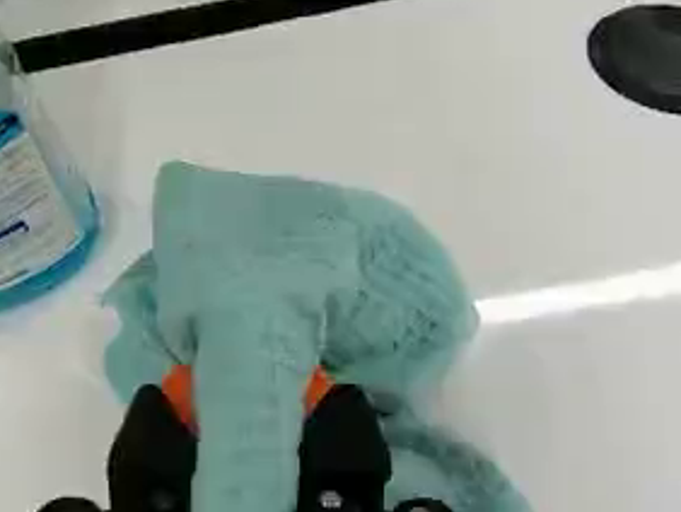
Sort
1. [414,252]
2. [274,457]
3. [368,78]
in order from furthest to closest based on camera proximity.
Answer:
[368,78] → [414,252] → [274,457]

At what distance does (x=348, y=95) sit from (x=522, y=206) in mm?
116

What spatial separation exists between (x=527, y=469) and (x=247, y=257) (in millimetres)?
163

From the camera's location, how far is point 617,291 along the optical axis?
0.957 feet

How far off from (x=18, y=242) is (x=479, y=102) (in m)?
0.259

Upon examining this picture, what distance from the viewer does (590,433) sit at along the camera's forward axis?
25.7 cm

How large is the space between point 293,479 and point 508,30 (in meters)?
0.339

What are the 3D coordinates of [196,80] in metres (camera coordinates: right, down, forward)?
(-0.089, -0.109, 0.350)

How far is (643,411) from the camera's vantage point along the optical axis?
0.263 meters

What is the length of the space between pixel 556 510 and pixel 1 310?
0.860 feet

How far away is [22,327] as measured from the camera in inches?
10.20

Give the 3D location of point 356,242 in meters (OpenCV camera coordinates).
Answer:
(0.004, -0.004, 0.166)

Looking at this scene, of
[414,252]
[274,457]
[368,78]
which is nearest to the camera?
[274,457]

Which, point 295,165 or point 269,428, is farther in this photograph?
point 295,165

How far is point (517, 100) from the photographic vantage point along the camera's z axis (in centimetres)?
35.1

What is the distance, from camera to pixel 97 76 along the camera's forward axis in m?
0.350

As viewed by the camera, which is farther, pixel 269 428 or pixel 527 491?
pixel 527 491

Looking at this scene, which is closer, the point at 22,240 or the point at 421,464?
the point at 421,464

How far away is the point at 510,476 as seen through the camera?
0.803 ft

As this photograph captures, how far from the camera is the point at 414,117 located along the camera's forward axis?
34.1 centimetres

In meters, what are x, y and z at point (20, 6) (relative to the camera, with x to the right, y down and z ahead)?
(-0.222, -0.175, 0.373)

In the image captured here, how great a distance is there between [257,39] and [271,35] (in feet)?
0.033

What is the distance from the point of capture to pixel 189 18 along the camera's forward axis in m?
0.380
